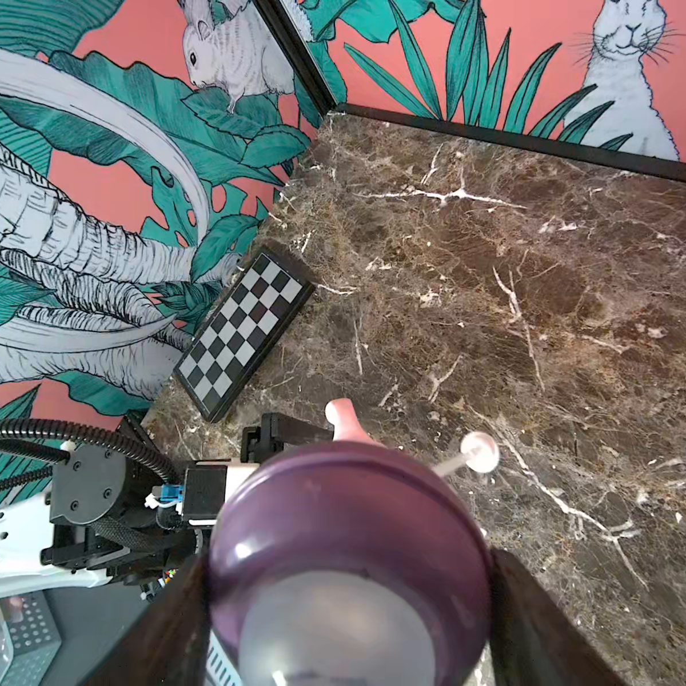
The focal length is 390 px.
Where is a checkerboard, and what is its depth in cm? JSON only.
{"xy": [235, 339], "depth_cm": 67.0}
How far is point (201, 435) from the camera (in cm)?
68.4
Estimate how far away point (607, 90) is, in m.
0.456
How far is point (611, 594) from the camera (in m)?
0.375
